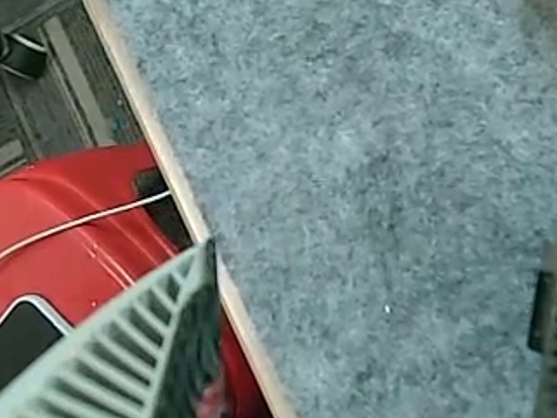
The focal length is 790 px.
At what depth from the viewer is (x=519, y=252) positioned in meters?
0.181

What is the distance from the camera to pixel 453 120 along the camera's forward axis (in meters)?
0.183

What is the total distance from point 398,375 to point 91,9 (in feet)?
0.391

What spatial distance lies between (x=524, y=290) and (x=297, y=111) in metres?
0.067

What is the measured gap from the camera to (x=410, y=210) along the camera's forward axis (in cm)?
18.5

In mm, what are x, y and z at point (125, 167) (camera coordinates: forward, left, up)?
(527, 102, 28)

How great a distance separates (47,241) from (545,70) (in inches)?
14.50

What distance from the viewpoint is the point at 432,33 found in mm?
183

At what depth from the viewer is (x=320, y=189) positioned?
0.620 feet

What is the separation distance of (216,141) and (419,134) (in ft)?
0.162

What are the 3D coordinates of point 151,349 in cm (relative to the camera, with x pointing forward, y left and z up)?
(10.0, 1.6, -1.7)

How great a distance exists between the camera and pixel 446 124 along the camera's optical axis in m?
0.183

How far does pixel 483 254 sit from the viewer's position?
18.2 centimetres

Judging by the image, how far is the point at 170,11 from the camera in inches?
7.63

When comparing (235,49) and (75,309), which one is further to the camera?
(75,309)

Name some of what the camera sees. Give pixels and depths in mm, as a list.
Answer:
- red suitcase [9,316]: 487 mm

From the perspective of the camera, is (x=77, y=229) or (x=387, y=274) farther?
(x=77, y=229)

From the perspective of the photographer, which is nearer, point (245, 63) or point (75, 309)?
point (245, 63)
